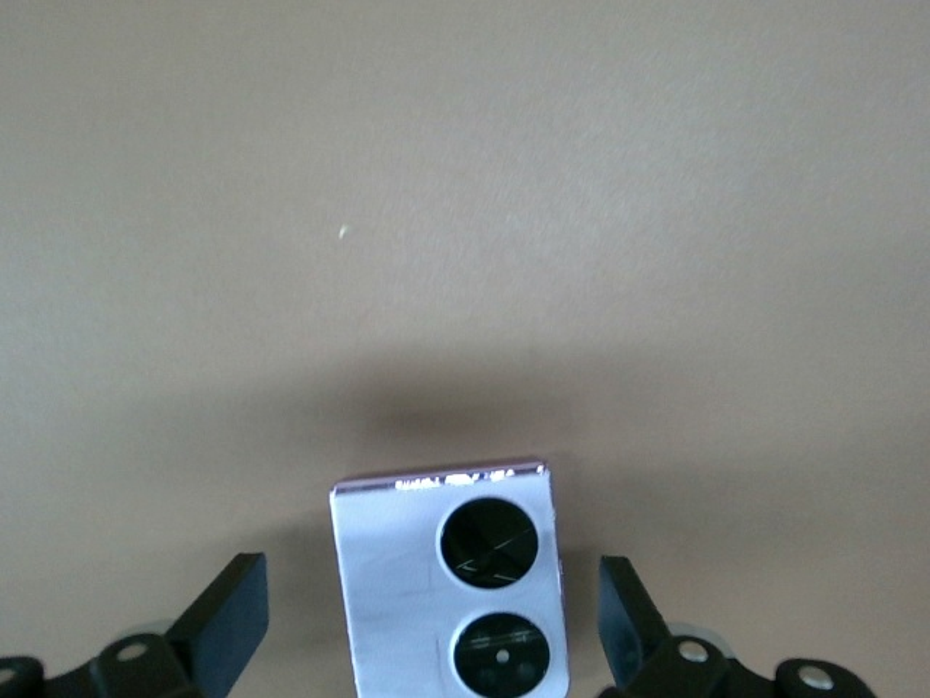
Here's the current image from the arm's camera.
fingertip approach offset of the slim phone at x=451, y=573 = 2 cm
